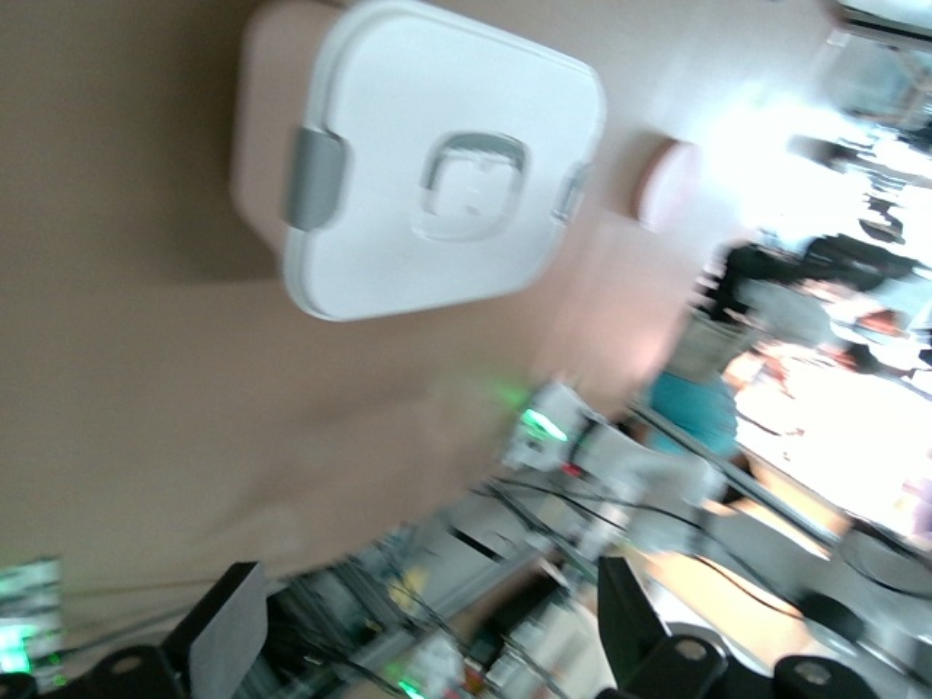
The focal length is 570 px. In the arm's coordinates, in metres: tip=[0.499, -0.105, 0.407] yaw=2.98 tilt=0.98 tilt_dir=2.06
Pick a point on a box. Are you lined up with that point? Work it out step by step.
Box: at (439, 162)
Where the gripper would land if lowered straight down: (38, 128)
Offset right in the image ≈ 0.222 m
Offset up in the image ≈ -0.051 m
Image right, in the arm's axes = (cos(yaw), sin(yaw)) = (cos(2.98), sin(2.98)) = (-0.987, 0.161)
Image up, in the arm's axes = (-sin(yaw), cos(yaw)) = (-0.161, -0.987)
Move = offset right * image right + offset up * image up = 0.222 * (-0.987, 0.161) + (-0.051) * (-0.161, -0.987) = (-0.211, 0.086) m
Target = tip + move = (0.499, -0.105) + (-0.211, 0.086) = (0.288, -0.019) m
Length of the move = sqrt((-0.211)^2 + 0.086^2) = 0.228 m
Lined up (within 0.02 m)? 0.228 >= 0.02, so no
